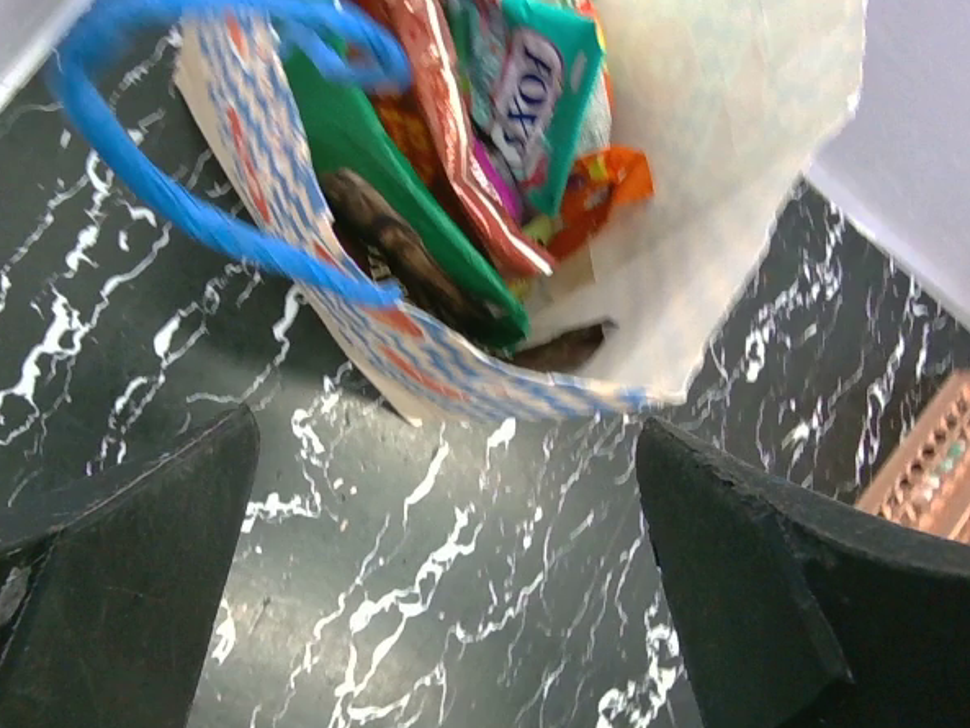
What is the distance that the fingertips are from the orange wrapper seen at 607,188? I need it in cm. Just the number. 28.4
how far forward must the claw go to be level with the paper bag seen at 725,148
I need it in cm. Just the number. 21.5
Camera distance of the teal packet seen at 532,82? I need it in cm. Just the number. 34.0
Along the gripper's pointing direction, how far is the fingertip plane from the green wrapper seen at 368,156? I need it in cm. Just the number. 15.9
Robot, how far forward along the approach axis is the red-brown chip bag seen at 419,62 from your fingertips? I need it in cm. Just the number. 16.8
With respect to the gripper, is the paper bag seen at 725,148 located on the left or on the right? right
Where's the red-brown chip bag seen at 419,62 relative to the claw, left or right? left
